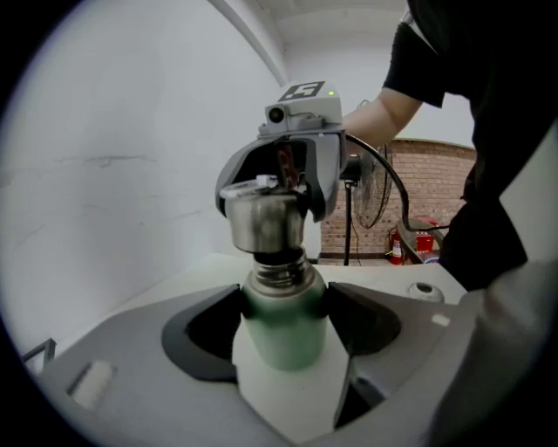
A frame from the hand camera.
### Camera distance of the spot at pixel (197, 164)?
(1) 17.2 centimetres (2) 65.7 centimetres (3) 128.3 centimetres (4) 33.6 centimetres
(4)

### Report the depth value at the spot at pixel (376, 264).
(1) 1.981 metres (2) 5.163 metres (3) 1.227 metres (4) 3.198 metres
(3)

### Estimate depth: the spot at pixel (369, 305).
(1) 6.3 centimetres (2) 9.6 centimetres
(1)

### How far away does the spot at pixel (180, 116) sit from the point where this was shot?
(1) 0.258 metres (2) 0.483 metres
(1)

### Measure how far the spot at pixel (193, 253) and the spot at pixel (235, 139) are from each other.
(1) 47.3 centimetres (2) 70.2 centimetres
(1)

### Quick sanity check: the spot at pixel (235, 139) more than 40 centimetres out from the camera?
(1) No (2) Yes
(2)

